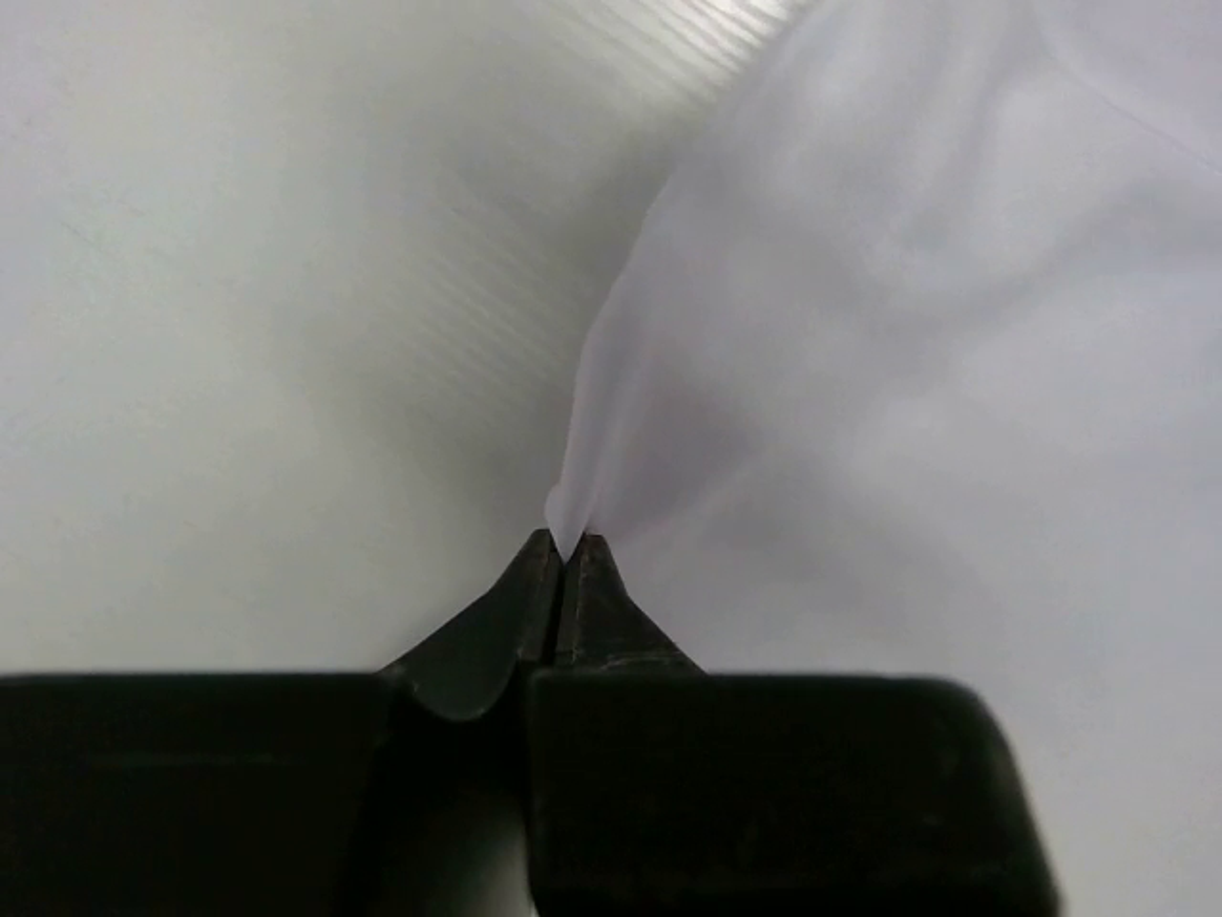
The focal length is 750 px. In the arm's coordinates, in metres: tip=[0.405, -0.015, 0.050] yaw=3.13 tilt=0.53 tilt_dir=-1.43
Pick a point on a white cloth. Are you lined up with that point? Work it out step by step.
White cloth: pixel (898, 415)
Going straight down, the gripper lands at: (588, 483)
Error right in the image: about 0.070 m
Error up in the image: about 0.020 m
Image right, in the arm's axes = (cos(yaw), sin(yaw)) = (cos(3.13), sin(3.13)) = (-1.000, 0.012)
Image up, in the arm's axes = (-sin(yaw), cos(yaw)) = (-0.012, -1.000)
Move = error right * image right + error up * image up = 0.070 * (-1.000, 0.012) + 0.020 * (-0.012, -1.000) = (-0.070, -0.019) m
Target = tip + move = (0.405, -0.015) + (-0.070, -0.019) = (0.335, -0.034) m
Distance to move = sqrt((-0.070)^2 + (-0.019)^2) = 0.073 m
Lined up (within 0.02 m)? 0.073 >= 0.02, so no
